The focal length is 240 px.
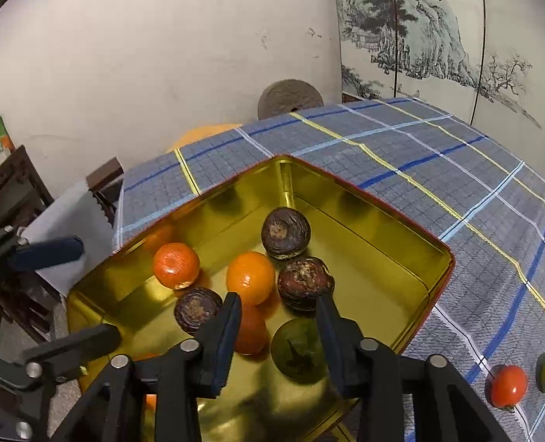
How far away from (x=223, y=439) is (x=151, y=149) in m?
1.595

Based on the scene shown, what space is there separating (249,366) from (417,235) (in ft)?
0.462

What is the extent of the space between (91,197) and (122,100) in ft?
2.591

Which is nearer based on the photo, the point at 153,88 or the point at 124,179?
the point at 124,179

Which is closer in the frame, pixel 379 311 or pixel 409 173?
pixel 379 311

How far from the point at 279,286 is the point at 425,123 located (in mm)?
426

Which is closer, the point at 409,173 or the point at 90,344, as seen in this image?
the point at 90,344

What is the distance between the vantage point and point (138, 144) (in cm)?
131.1

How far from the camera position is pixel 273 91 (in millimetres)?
1352

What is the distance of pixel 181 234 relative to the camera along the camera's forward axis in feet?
0.633

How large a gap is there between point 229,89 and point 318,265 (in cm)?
147.5

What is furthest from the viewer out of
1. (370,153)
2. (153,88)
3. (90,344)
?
(153,88)

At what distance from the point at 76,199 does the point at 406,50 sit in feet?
5.181

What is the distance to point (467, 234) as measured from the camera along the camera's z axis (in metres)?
0.181

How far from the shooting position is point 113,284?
0.541ft

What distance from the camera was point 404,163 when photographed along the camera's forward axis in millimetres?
272

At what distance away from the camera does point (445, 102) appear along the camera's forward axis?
80.0 cm

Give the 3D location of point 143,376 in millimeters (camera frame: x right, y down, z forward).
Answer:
(-44, 51, 59)

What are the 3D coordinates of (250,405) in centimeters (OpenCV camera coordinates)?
(-1.4, 11.3, 11.5)

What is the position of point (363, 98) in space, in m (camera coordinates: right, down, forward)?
(0.588, -0.813, 1.347)

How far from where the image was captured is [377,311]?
0.149 metres

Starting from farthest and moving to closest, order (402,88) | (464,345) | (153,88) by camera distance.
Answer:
(153,88)
(402,88)
(464,345)

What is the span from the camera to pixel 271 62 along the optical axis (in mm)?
1293
